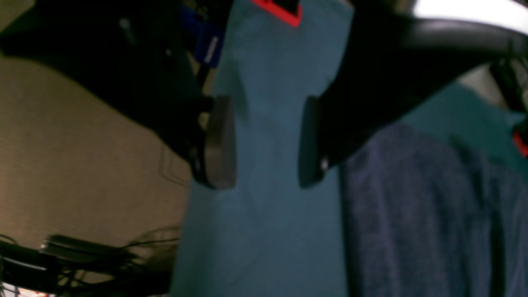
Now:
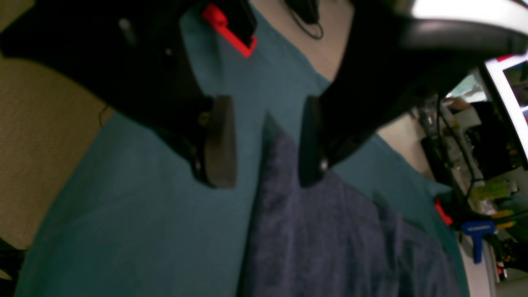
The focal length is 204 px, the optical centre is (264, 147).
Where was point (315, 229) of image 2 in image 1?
[400, 181]
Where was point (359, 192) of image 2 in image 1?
[437, 139]
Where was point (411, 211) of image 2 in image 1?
[492, 148]
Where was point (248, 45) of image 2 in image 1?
[295, 13]
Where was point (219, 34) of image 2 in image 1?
[266, 13]
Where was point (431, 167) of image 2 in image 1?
[503, 95]
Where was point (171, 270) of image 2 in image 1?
[290, 222]
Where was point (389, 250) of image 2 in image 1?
[476, 190]
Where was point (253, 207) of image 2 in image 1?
[335, 169]
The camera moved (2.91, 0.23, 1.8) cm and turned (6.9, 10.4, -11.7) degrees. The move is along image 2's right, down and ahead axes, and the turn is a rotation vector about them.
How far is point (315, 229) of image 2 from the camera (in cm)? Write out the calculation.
In image 1: (400, 181)
Lens distortion: too large to triangulate
Estimated depth ≈ 19.8 cm
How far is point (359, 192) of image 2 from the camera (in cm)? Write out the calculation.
In image 1: (437, 139)
Lens distortion: too large to triangulate
Estimated depth ≈ 28.4 cm
